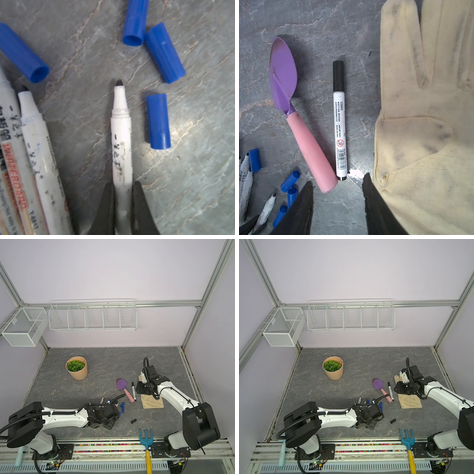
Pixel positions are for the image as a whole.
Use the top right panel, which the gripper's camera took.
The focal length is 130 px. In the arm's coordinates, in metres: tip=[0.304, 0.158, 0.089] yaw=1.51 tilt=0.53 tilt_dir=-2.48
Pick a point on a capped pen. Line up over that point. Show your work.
Capped pen: at (339, 122)
Where the gripper would land: (359, 151)
Offset right in the image ≈ -0.021 m
Offset up in the image ≈ 0.036 m
Image right, in the arm's axes = (cos(yaw), sin(yaw)) = (cos(1.51), sin(1.51)) = (0.061, 0.998)
Image up, in the arm's axes = (-sin(yaw), cos(yaw)) = (-0.998, 0.061)
Move = offset right * image right + offset up * image up = -0.021 * (0.061, 0.998) + 0.036 * (-0.998, 0.061) = (-0.037, -0.019) m
New position = tip + move = (0.304, 0.158) + (-0.037, -0.019) = (0.267, 0.139) m
Length of the move = sqrt((-0.037)^2 + (-0.019)^2) = 0.042 m
Lined up to begin with (within 0.02 m)? 0.042 >= 0.02, so no
